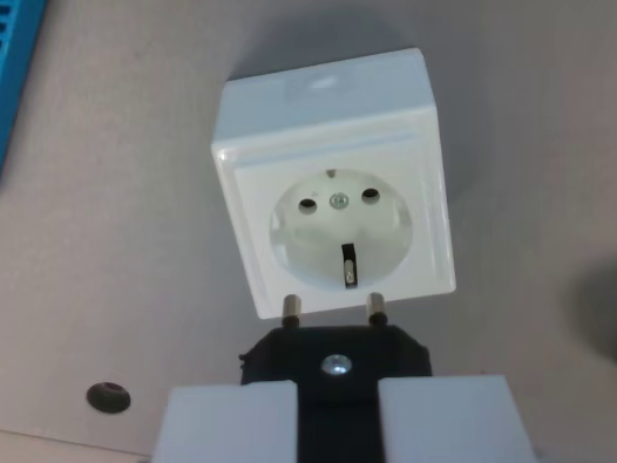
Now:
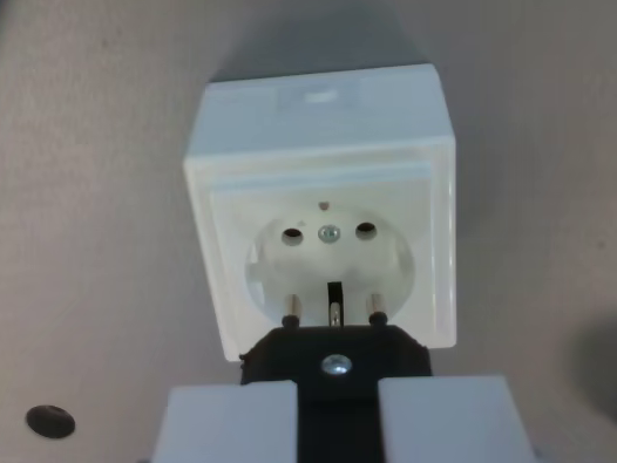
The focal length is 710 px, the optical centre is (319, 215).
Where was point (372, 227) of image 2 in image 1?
[376, 193]
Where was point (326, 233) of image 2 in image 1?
[336, 201]
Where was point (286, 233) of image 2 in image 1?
[302, 204]
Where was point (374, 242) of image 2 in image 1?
[378, 205]
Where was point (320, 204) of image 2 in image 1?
[328, 172]
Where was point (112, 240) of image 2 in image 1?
[153, 227]
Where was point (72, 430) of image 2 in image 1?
[128, 404]
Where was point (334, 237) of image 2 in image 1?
[344, 203]
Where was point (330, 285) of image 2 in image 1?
[343, 246]
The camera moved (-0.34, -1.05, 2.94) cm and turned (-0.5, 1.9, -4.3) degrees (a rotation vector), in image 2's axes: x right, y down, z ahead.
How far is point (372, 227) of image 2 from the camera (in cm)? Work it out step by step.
Same point in image 1: (376, 193)
Lens distortion: small
Corrected for the turn = (376, 193) rotated by (0.5, -1.9, 4.3) degrees = (354, 190)
Disparity in y = 190 - 227 = -37 px
Pixels from centre = 190 - 215 = -25 px
Depth = (focal length * move down - pixels from centre * move ahead) / disparity = (710 * (-1.05) - (-25) * 2.94) / (-37) = (-745.5 - (-73.5)) / (-37) = -672 / (-37) = 18.2 cm
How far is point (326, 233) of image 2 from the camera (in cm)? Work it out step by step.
Same point in image 1: (336, 201)
Lens distortion: small
Corrected for the turn = (336, 201) rotated by (0.5, -1.9, 4.3) degrees = (314, 195)
Disparity in y = 195 - 233 = -38 px
Pixels from centre = 195 - 215 = -20 px
Depth = (focal length * move down - pixels from centre * move ahead) / disparity = (710 * (-1.05) - (-20) * 2.94) / (-38) = (-745.5 - (-58.8)) / (-38) = -686.7 / (-38) = 18.1 cm
